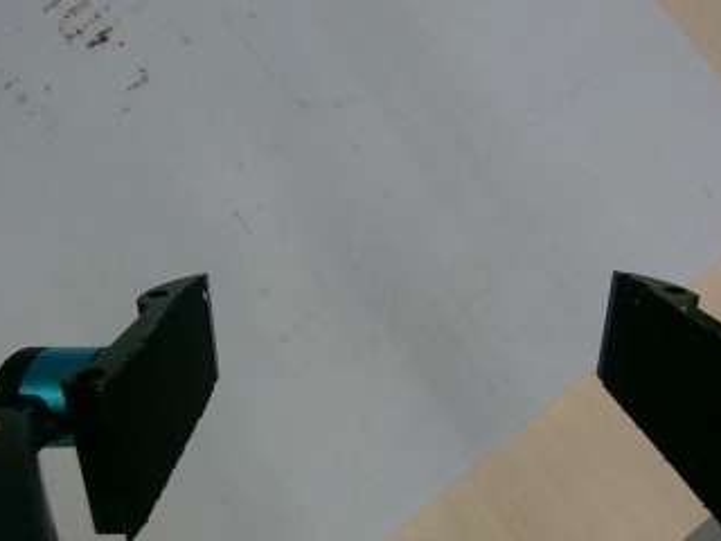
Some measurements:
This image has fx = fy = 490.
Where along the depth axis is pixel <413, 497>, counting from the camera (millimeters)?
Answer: ~262 mm.
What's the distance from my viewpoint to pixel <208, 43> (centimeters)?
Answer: ~27.1 cm.
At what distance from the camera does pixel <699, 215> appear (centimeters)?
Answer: ~27.8 cm.
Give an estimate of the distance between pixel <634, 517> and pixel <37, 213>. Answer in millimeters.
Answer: ~365 mm.
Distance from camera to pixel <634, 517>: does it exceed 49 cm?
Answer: No.
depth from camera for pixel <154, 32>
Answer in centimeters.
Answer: ~27.1 cm.
